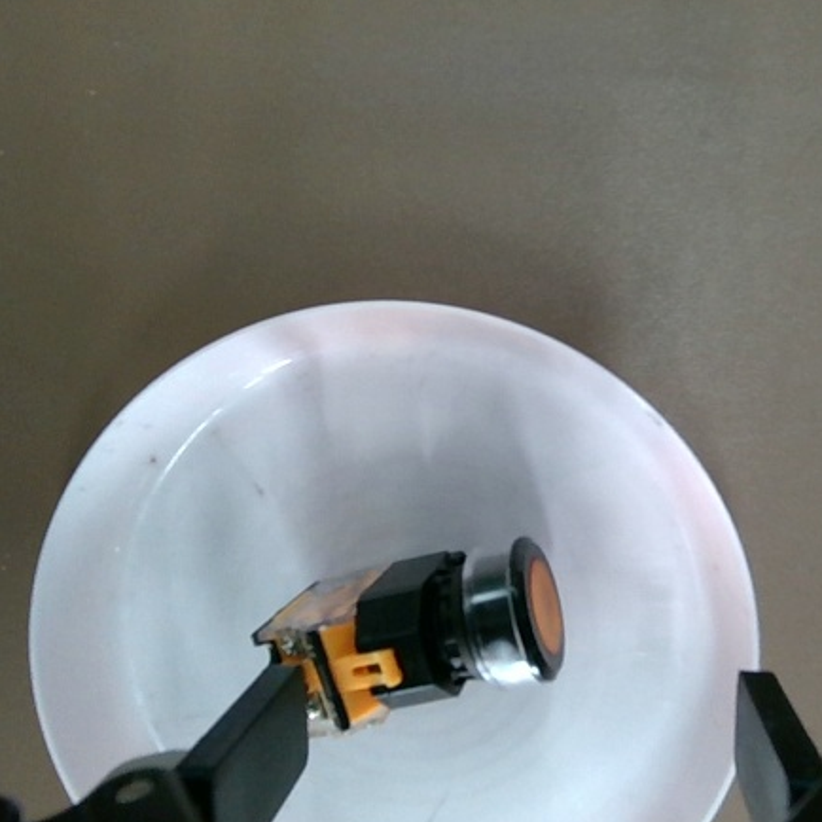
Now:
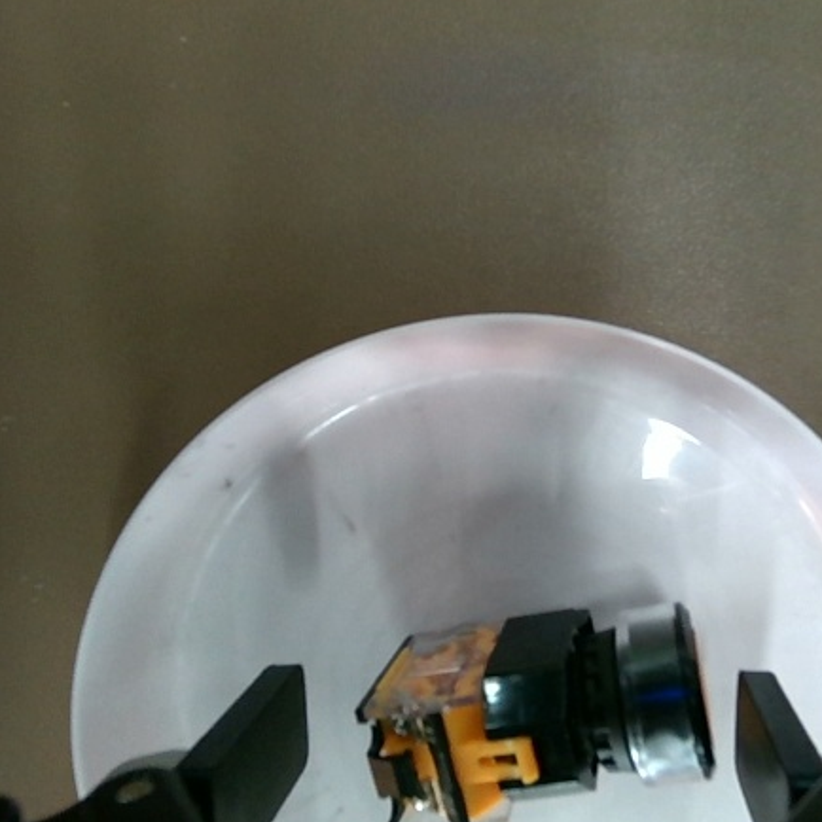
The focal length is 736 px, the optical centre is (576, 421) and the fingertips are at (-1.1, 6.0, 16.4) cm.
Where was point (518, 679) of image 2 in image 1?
[382, 603]
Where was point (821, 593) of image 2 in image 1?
[669, 531]
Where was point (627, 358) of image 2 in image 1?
[479, 337]
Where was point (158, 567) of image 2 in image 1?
[96, 532]
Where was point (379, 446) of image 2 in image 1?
[279, 421]
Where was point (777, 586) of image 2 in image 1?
[630, 526]
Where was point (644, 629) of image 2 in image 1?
[487, 559]
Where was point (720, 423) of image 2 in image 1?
[563, 389]
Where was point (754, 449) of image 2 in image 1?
[596, 411]
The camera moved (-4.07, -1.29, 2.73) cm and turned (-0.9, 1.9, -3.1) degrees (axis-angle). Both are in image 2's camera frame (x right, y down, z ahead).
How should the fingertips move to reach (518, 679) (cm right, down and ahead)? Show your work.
Same point in image 1: (382, 603)
Lens distortion: small
With the camera's turn undone = (382, 603) rotated by (0.9, -1.9, 3.1) degrees = (347, 581)
Parallax in x = 347 - 518 = -171 px
Pixels from centre = 347 - 576 = -229 px
Depth = (focal length * move right - pixels from centre * move ahead) / parallax = (736 * (-4.07) - (-229) * 2.73) / (-171) = (-2995.52 - (-625.17)) / (-171) = -2370.35 / (-171) = 13.9 cm
Right of the camera = (x - centre x) * depth / focal length = (518 - 576) * 13.9 / 736 = -1.1 cm
Down from the camera = (y - centre y) * depth / focal length = (679 - 421) * 13.9 / 736 = 4.9 cm
Offset = (right, down, depth) - fingertips = (-1.1, 4.9, 13.9) - (-1.1, 6.0, 16.4) = (0.0, -1.1, -2.5) cm
Between the fingers? maybe
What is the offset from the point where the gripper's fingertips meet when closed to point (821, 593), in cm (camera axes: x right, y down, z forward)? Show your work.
Same point in image 1: (669, 531)
Lens distortion: small
With the camera's turn undone = (669, 531) rotated by (0.9, -1.9, 3.1) degrees = (638, 523)
Parallax in x = 638 - 821 = -183 px
Pixels from centre = 638 - 576 = 62 px
Depth = (focal length * move right - pixels from centre * move ahead) / parallax = (736 * (-4.07) - 62 * 2.73) / (-183) = (-2995.52 - 169.26) / (-183) = -3164.78 / (-183) = 17.3 cm
Right of the camera = (x - centre x) * depth / focal length = (821 - 576) * 17.3 / 736 = 5.8 cm
Down from the camera = (y - centre y) * depth / focal length = (593 - 421) * 17.3 / 736 = 4.0 cm
Offset = (right, down, depth) - fingertips = (5.8, 4.0, 17.3) - (-1.1, 6.0, 16.4) = (6.9, -2.0, 0.9) cm
Between the fingers? no
